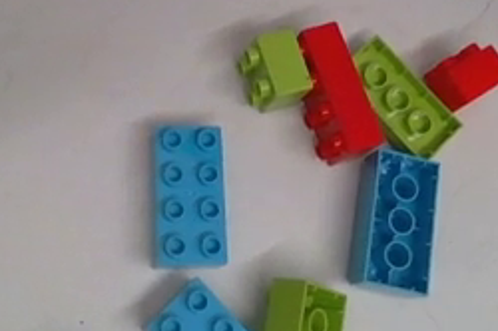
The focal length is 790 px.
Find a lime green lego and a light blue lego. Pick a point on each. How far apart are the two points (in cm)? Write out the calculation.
Lime green lego: at (419, 124), depth ≈ 39.9 cm
Light blue lego: at (393, 238), depth ≈ 36.8 cm
Difference in the image plane ≈ 5.5 cm
Depth difference = 39.9 - 36.8 = 3.1 cm
Distance = √(difference in the image plane² + depth difference²) = √(5.5² + 3.1²) = 6.3 cm
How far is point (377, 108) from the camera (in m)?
0.393
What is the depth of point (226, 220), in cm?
37.4
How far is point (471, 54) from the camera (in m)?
0.393
